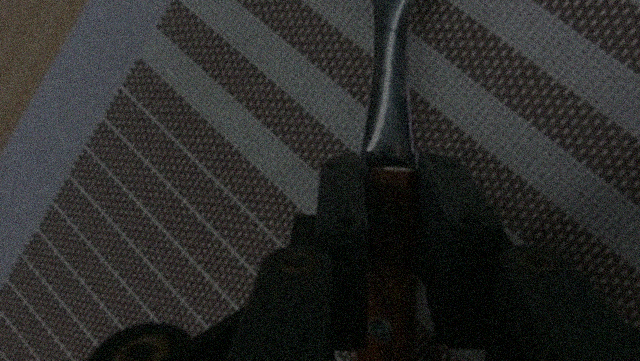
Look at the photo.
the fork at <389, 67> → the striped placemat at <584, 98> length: 2 inches
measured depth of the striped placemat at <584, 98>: 4 inches
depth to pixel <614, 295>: 4 inches
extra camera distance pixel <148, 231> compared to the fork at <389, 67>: 2 inches
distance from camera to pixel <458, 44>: 4 inches
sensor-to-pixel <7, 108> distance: 8 inches
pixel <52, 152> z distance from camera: 7 inches
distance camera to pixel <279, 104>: 5 inches
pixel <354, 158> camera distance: 4 inches
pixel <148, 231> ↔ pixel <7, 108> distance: 4 inches
